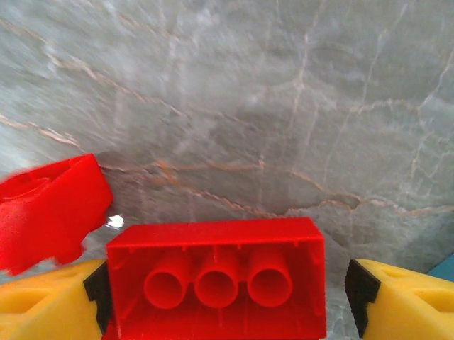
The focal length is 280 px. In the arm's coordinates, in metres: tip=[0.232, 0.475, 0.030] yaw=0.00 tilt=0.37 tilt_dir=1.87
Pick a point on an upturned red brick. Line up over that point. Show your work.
Upturned red brick: pixel (216, 280)
Where the gripper would land: (230, 271)
Error right in the picture ≈ -0.003 m
Error up in the picture ≈ 0.003 m
Picture right, in the arm's axes = (cos(yaw), sin(yaw)) = (cos(0.00), sin(0.00)) = (1.000, 0.000)
Picture up, in the arm's axes = (-sin(yaw), cos(yaw)) = (0.000, 1.000)
Move = error right × picture right + error up × picture up = -0.003 × (1.000, 0.000) + 0.003 × (0.000, 1.000) = (-0.003, 0.003) m
Goal = tip + move = (0.232, 0.475) + (-0.003, 0.003) = (0.229, 0.478) m
Length of the move = √((-0.003)² + 0.003²) = 0.004 m
Already lined up (within 0.02 m)? 0.004 < 0.02, so yes
